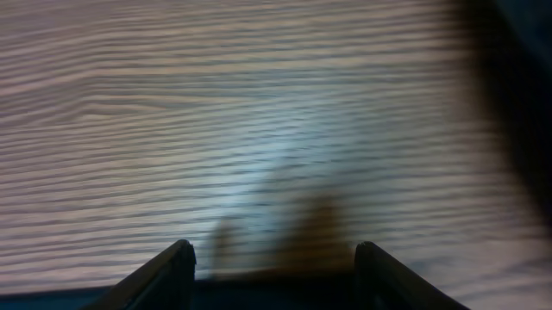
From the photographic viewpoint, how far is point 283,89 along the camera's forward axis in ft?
0.442

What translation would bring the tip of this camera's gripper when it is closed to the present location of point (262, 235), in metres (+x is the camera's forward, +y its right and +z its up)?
(0.030, -0.005, -0.002)

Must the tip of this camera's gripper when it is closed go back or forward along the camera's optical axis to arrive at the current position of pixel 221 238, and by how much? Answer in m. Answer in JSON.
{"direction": "forward", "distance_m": 0.031}

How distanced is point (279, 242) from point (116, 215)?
0.077m

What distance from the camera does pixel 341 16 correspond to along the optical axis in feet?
0.454

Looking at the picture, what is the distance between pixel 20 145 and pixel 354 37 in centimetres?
17.6

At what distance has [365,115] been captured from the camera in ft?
0.426

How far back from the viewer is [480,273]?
0.116 metres

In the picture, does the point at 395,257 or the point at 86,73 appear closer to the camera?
the point at 395,257

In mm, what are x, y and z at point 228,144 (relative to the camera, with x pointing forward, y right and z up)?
(132, -21, 5)

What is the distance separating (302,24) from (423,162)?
8.8cm

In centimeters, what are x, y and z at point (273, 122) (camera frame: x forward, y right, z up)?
(13.2, 0.0, 1.5)

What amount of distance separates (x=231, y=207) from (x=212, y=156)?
2.5 cm

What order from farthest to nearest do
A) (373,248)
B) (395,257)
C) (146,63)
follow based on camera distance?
(146,63)
(395,257)
(373,248)

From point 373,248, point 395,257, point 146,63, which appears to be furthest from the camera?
point 146,63

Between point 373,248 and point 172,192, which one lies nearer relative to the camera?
point 373,248

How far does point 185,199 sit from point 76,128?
68mm

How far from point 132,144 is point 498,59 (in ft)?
0.584

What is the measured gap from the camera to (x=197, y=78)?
0.455 feet

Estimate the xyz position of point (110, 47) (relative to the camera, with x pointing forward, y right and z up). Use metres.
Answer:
(0.145, -0.085, 0.056)

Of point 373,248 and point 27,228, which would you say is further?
point 27,228

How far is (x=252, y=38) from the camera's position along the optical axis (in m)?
0.140

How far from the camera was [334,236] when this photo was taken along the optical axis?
0.122m

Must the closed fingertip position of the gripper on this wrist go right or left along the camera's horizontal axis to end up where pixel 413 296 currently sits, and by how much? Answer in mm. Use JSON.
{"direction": "right", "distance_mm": 30}

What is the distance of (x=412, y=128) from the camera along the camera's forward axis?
0.417ft

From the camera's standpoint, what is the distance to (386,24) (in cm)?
13.6

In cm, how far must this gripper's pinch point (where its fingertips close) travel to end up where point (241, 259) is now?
3.4
